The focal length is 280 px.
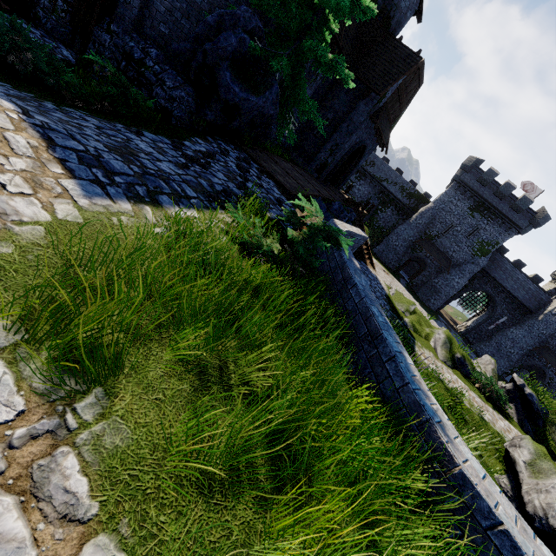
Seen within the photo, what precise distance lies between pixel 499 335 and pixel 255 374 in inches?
1851

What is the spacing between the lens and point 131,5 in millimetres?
8758

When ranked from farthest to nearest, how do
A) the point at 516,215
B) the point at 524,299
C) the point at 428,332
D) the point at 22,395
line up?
the point at 524,299, the point at 516,215, the point at 428,332, the point at 22,395

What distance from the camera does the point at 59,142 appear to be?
325 cm

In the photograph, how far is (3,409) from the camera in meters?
1.39

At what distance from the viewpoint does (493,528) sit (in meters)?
2.37

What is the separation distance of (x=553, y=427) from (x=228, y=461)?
20399mm

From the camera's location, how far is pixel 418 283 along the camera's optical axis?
40.6 m

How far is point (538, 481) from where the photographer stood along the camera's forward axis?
770 centimetres

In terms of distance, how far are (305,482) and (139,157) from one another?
16.0 ft

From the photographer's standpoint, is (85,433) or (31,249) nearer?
(85,433)

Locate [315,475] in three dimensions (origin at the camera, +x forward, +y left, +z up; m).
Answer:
(2.19, -0.30, -1.55)

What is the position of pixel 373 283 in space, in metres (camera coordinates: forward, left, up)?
(17.23, -5.95, -0.35)

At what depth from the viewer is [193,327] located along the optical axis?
2334mm

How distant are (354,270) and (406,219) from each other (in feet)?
140

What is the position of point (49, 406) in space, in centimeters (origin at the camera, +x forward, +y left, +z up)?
(151, 124, -69)

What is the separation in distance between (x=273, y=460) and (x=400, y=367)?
6.41ft

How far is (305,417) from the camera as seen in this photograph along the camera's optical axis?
2.27 metres

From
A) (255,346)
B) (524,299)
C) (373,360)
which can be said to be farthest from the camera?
(524,299)

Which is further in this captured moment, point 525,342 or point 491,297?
point 491,297

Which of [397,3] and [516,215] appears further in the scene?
[516,215]

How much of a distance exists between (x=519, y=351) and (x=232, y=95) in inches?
1775

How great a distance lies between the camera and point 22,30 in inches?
270
